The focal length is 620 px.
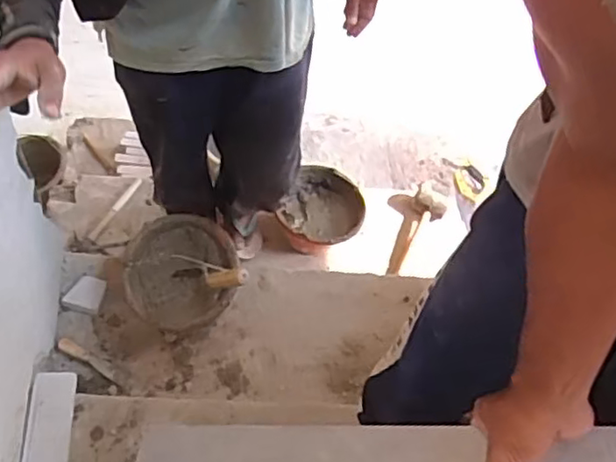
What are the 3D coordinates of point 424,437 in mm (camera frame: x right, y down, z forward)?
(115, 209, 688)

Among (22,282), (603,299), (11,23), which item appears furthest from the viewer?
(22,282)

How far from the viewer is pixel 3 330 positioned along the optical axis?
0.888 meters

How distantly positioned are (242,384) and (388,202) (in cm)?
72.8

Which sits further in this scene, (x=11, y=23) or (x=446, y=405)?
(x=446, y=405)

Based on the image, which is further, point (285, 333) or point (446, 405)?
point (285, 333)

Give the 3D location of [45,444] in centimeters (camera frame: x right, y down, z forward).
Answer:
(-46.3, 36.9, 107.4)

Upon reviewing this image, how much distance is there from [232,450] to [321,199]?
1008 millimetres

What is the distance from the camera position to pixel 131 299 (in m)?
1.291

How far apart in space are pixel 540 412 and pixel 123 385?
3.219ft

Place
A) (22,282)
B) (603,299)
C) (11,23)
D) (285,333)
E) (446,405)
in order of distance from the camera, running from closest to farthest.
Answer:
1. (603,299)
2. (11,23)
3. (446,405)
4. (22,282)
5. (285,333)

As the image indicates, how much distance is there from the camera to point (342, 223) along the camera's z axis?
1653 millimetres

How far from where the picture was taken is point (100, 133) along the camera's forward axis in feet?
6.629

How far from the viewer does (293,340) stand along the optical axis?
1452 millimetres

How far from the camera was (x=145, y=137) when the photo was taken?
48.11 inches

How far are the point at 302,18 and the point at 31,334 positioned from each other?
71.2 centimetres

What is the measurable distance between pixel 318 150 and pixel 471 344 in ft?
4.733

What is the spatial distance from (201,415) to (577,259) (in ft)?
2.838

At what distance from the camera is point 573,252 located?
0.478m

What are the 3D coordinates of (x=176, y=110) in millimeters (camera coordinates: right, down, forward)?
(-239, -219, 1076)

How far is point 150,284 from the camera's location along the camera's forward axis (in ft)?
4.307

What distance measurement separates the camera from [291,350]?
1443mm

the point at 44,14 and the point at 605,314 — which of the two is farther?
the point at 44,14
